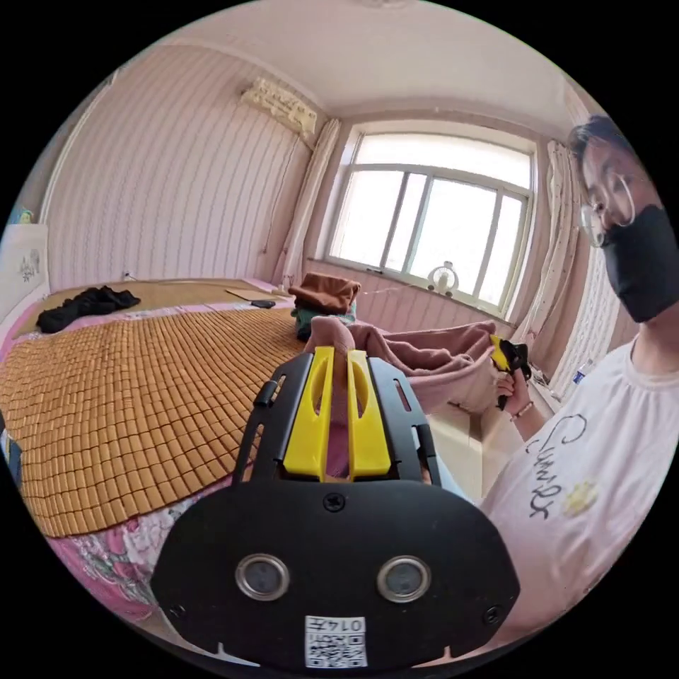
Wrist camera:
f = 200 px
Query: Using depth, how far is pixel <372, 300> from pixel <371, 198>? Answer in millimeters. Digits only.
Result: 1372
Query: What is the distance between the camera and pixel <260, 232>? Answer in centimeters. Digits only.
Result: 208.8
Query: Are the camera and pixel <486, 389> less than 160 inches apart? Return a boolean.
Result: True
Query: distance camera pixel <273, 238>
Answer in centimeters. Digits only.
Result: 226.9
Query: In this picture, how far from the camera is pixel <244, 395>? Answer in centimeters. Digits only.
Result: 47.8
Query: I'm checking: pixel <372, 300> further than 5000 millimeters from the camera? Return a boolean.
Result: False
